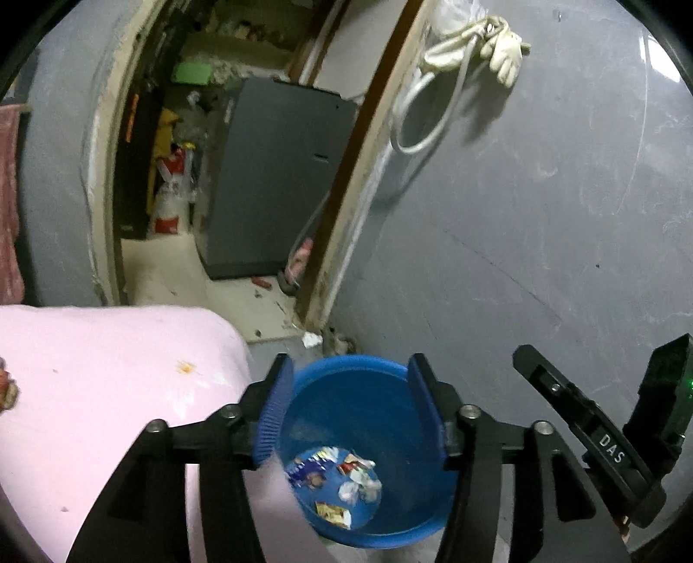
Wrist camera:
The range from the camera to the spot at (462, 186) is 24 inches.
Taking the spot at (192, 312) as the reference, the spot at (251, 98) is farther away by 18 inches.
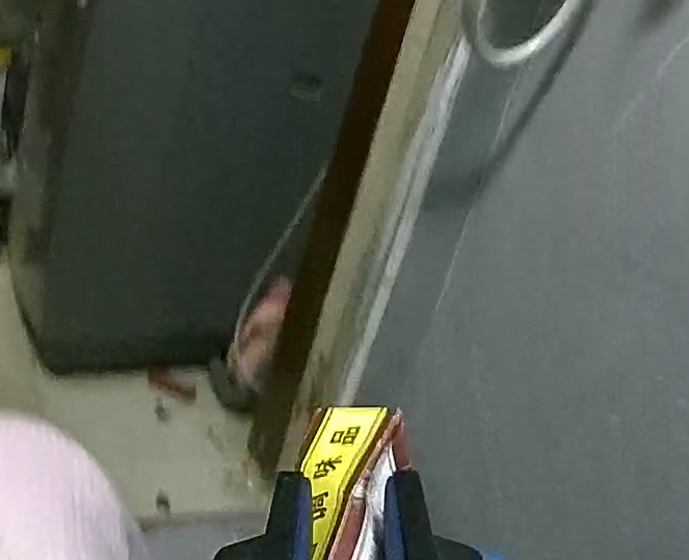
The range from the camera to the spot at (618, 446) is 25 inches.
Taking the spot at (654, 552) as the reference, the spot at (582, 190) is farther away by 5 inches.
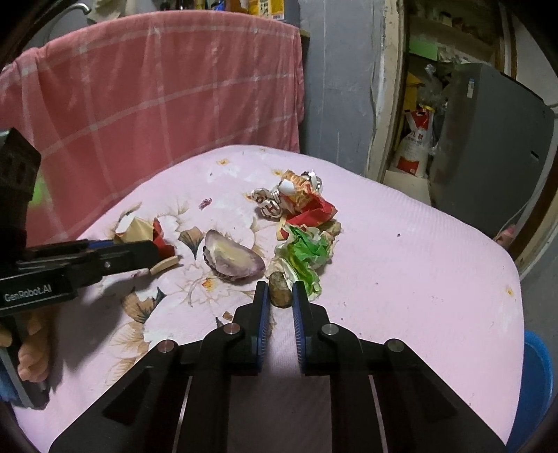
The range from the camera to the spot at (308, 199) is 6 inches.
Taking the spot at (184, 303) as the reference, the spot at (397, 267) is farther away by 1 inch.
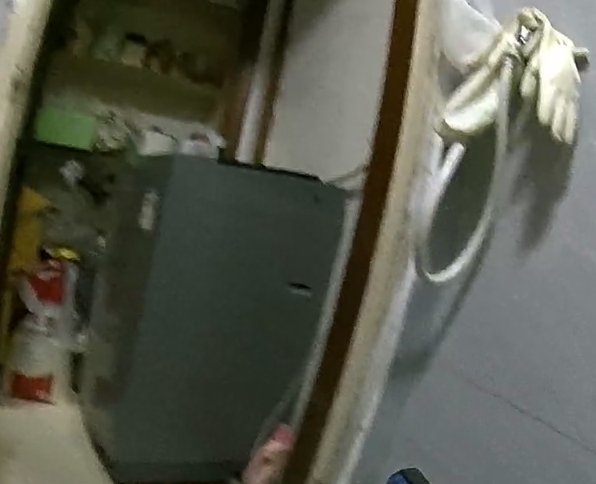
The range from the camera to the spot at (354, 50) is 58 inches.
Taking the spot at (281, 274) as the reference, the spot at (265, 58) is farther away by 29 inches.
